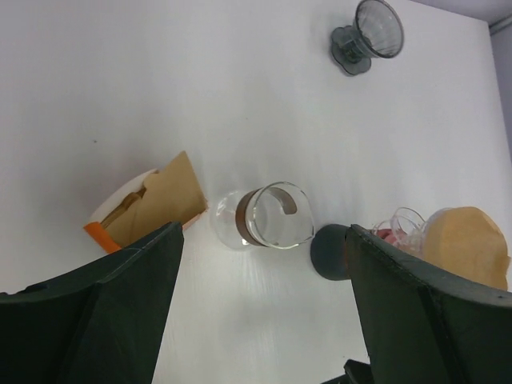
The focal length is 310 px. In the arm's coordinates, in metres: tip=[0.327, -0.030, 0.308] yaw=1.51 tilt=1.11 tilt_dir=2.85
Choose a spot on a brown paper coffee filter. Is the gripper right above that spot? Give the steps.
Brown paper coffee filter: at (465, 243)
Going straight down, the gripper lands at: (173, 246)
Gap right in the picture: about 0.250 m
Gap up in the picture: about -0.002 m
Picture right, in the arm's axes = (cos(yaw), sin(yaw)) = (cos(1.51), sin(1.51)) = (0.061, 0.998)
Picture up, in the arm's axes = (-sin(yaw), cos(yaw)) = (-0.998, 0.061)
Move = gap right * picture right + gap up * picture up = 0.250 * (0.061, 0.998) + (-0.002) * (-0.998, 0.061) = (0.017, 0.249) m
Goal = tip + move = (0.327, -0.030) + (0.017, 0.249) = (0.344, 0.219) m
Distance to move = sqrt(0.017^2 + 0.249^2) = 0.250 m
Lined up (within 0.02 m)? 0.250 >= 0.02, so no
